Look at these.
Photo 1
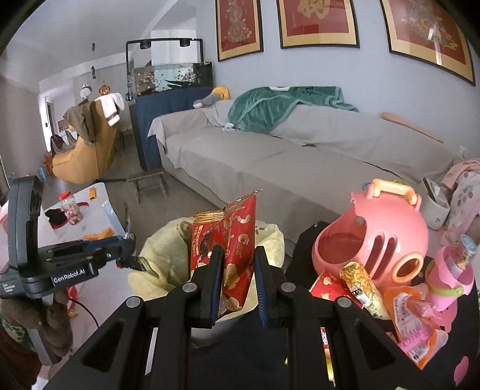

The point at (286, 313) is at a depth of 65 mm.
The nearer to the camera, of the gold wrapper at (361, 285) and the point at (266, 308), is the point at (266, 308).
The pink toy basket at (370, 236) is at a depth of 197 mm.
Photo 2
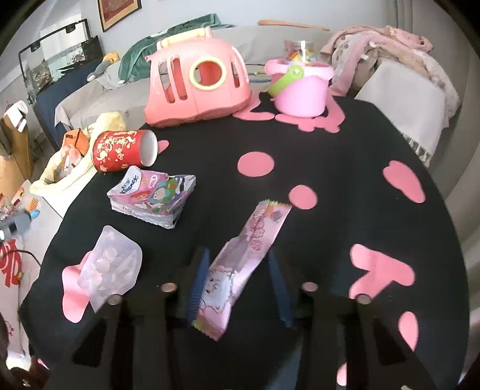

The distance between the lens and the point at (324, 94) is 250 mm.
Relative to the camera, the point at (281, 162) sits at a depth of 204 mm.
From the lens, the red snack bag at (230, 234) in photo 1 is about 116 mm away.
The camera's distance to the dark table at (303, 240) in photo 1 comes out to 388 mm.
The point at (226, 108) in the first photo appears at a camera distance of 1712 mm.
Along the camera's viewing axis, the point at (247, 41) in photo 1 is 1424 mm out.
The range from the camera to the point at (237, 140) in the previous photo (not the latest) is 1286 mm.
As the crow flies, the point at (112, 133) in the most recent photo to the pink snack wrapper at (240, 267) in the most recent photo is 244 mm.
